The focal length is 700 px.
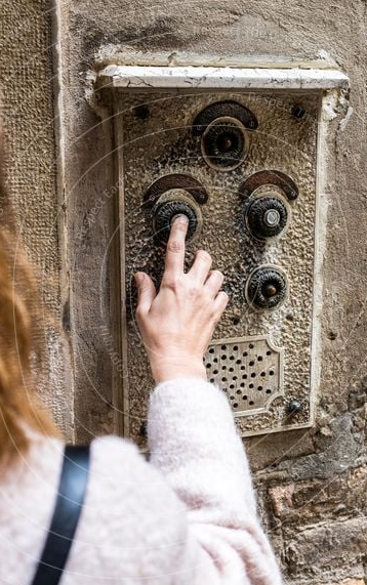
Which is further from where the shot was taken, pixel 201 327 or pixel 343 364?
pixel 343 364

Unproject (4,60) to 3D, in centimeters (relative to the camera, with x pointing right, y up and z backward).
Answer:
(-16, 21, -65)

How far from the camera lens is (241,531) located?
0.54 metres

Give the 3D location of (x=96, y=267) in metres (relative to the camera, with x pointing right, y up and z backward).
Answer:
(-0.09, 0.02, -0.71)

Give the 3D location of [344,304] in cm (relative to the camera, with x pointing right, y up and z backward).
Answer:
(19, -1, -84)

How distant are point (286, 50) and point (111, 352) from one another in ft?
1.22

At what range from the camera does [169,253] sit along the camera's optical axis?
2.34 feet

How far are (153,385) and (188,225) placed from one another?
0.17m

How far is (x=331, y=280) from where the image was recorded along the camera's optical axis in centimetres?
82

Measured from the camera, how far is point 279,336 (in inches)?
31.2

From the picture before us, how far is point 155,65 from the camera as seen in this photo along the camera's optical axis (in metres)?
0.69

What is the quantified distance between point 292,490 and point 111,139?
0.48 metres

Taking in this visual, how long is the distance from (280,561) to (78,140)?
1.87ft

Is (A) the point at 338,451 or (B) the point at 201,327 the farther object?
(A) the point at 338,451

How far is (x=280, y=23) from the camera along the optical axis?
2.46ft

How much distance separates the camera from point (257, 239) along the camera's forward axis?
757 mm

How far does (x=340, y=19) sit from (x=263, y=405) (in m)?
0.44

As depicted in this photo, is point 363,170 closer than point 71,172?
No

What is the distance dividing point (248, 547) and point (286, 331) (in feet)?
1.01

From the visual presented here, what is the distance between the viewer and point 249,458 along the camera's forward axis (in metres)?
0.83

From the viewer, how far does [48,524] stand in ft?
1.49
